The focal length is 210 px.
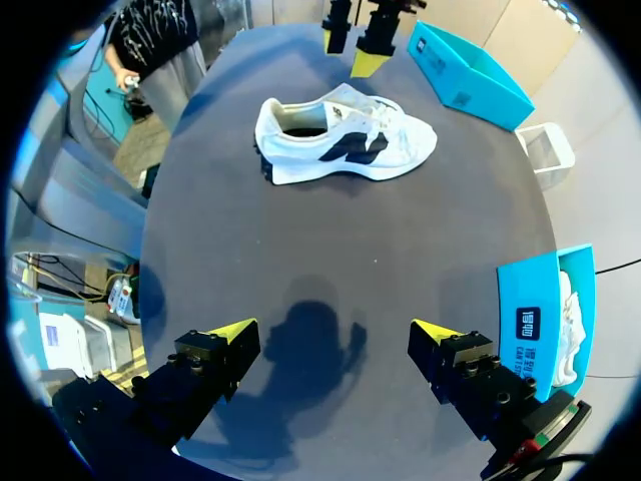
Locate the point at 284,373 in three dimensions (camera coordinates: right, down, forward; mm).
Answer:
(-68, 173, 244)

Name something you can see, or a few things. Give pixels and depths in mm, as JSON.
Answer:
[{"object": "shoe", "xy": [346, 145], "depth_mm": 248}]

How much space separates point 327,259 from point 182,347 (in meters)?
0.231

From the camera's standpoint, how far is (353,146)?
0.253m

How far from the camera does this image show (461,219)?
0.320 meters

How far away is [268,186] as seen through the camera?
0.986 feet

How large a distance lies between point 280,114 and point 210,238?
0.663ft

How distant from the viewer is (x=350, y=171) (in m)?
0.318

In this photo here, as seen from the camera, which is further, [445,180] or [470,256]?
[445,180]

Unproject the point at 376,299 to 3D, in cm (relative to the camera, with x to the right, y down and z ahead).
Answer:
(5.6, 7.2, 27.8)

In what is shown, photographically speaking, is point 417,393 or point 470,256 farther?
point 470,256

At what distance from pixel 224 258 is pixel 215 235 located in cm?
3.8

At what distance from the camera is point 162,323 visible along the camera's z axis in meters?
0.236

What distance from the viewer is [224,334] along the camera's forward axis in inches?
3.27

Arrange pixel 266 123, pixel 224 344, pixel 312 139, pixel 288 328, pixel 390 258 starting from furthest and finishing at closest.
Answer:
pixel 390 258 > pixel 288 328 > pixel 312 139 > pixel 266 123 > pixel 224 344

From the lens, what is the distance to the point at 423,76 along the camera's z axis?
0.422m

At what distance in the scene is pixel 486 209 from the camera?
33.2 cm

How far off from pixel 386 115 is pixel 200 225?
1.034 ft
